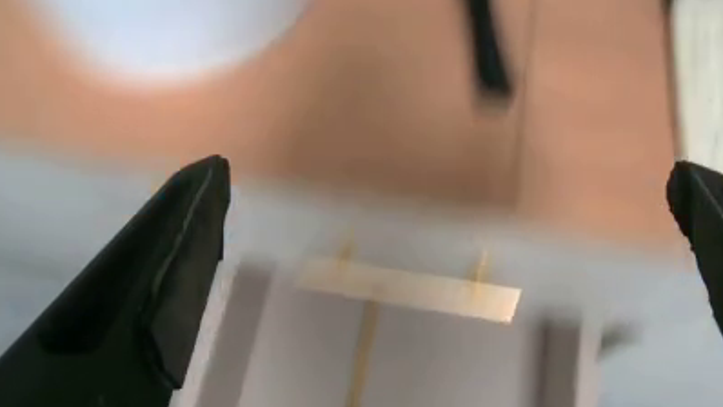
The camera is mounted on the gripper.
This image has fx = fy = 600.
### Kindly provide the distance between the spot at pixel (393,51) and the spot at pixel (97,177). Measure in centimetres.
16.2

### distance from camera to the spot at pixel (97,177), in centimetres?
30.6

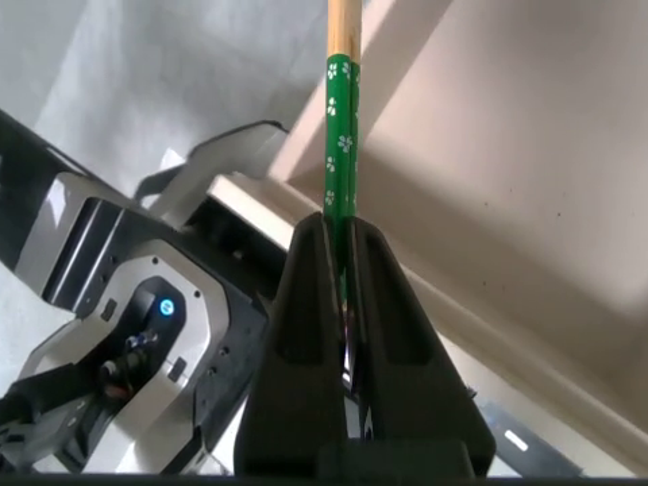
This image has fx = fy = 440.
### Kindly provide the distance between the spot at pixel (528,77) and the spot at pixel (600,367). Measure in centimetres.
28.9

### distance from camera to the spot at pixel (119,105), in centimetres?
101.3

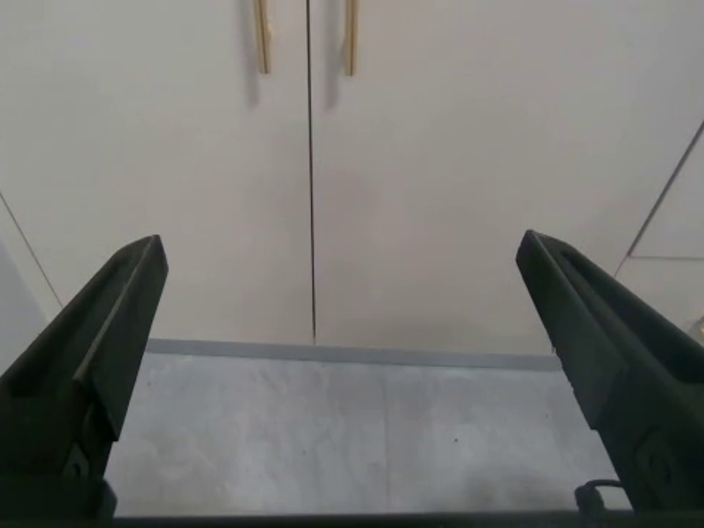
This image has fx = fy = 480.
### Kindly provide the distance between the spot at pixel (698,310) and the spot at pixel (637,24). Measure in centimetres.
44.1

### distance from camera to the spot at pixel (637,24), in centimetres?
44.8

